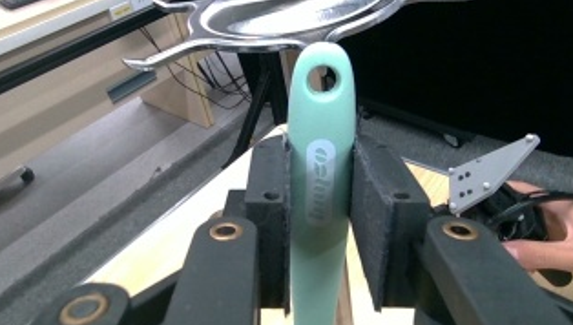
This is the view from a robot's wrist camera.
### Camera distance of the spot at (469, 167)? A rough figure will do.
Roughly 37 cm from the viewpoint.

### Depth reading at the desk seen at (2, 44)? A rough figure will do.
About 111 cm.

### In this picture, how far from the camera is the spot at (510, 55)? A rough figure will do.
Estimated at 122 cm.

